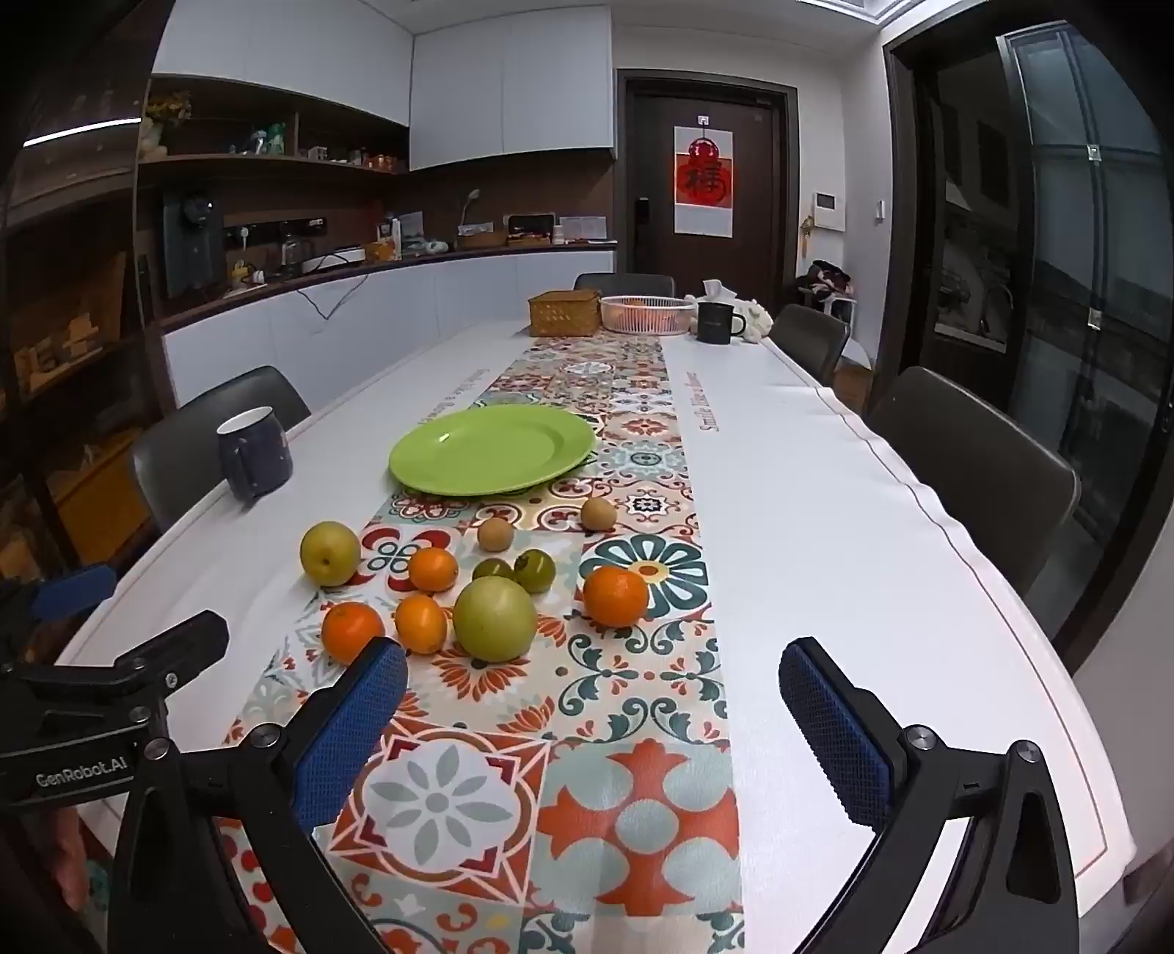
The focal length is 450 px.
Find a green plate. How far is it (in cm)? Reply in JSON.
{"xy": [499, 448], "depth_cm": 48.8}
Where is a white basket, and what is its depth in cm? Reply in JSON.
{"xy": [621, 312], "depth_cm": 106.5}
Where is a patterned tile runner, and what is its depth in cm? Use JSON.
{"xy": [548, 800], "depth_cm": 18.0}
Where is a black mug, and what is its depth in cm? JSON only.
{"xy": [254, 448], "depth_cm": 39.7}
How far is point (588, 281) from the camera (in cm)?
148.5
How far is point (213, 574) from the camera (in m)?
0.306
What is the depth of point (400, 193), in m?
1.939
